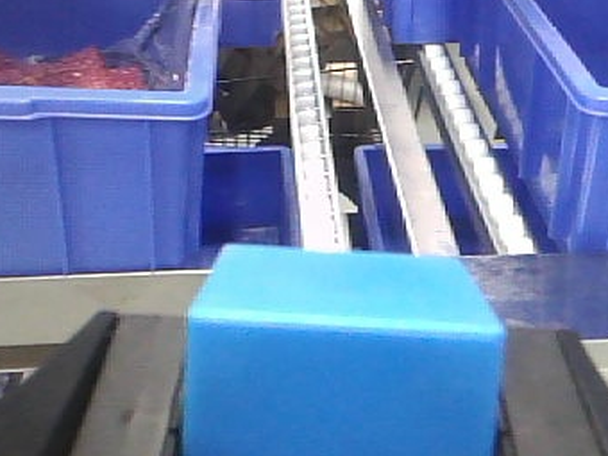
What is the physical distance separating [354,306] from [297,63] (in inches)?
39.42

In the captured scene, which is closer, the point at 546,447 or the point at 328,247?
the point at 546,447

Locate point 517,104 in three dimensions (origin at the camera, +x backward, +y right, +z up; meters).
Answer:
(-0.831, 0.202, 0.116)

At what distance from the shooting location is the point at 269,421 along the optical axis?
0.098 metres

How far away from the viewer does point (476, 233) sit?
0.827 m

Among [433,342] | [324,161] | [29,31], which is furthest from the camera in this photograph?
[29,31]

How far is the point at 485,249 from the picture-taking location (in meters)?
0.796

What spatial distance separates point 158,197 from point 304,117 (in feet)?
1.122

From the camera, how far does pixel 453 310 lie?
0.098m

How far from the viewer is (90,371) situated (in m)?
0.102

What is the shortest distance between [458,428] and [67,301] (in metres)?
0.621

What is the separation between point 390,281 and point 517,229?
2.271ft

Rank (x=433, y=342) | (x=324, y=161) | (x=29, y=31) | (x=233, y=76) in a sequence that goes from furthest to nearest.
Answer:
(x=233, y=76)
(x=29, y=31)
(x=324, y=161)
(x=433, y=342)

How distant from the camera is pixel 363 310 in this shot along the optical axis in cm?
9.6

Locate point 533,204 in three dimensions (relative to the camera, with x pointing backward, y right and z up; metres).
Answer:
(-0.805, 0.209, 0.021)

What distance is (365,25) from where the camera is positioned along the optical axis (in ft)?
3.595

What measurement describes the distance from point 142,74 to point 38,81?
0.102 meters

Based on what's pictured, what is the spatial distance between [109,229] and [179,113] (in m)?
0.113

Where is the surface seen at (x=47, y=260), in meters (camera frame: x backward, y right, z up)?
(-0.667, -0.191, -0.024)

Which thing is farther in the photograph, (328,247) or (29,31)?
(29,31)

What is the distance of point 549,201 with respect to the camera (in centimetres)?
74.0

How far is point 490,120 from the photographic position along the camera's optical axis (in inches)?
36.90

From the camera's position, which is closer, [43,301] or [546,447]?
[546,447]
